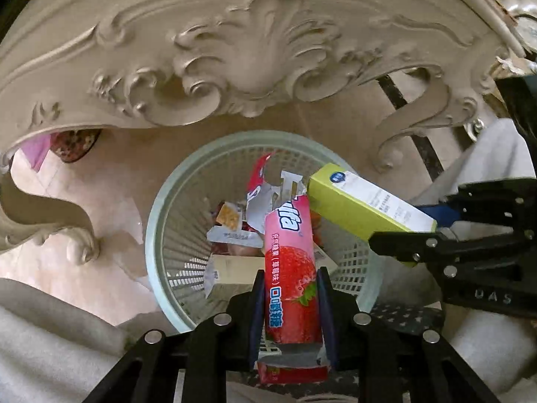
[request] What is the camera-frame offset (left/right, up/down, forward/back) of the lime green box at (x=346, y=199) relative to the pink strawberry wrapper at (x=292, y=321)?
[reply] Right: 36mm, up: 56mm, forward: 57mm.
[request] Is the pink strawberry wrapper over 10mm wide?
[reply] Yes.
